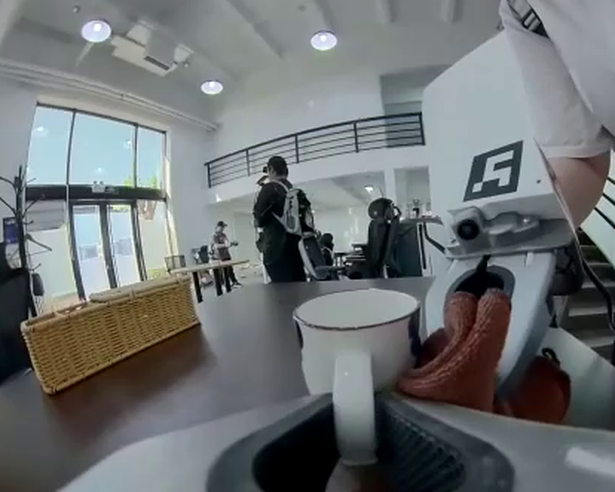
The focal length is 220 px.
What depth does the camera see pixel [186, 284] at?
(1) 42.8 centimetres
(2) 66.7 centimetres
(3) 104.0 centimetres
1
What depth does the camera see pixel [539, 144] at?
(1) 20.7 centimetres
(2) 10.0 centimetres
2
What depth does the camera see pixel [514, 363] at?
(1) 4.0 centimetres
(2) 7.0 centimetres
2
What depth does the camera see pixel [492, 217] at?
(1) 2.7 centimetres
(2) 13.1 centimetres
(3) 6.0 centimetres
2
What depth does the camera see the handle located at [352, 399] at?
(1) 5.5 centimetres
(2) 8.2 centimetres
2
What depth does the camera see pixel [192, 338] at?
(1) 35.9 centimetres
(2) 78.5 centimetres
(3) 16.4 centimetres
1
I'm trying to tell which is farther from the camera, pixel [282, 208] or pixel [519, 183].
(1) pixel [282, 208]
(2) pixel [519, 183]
1
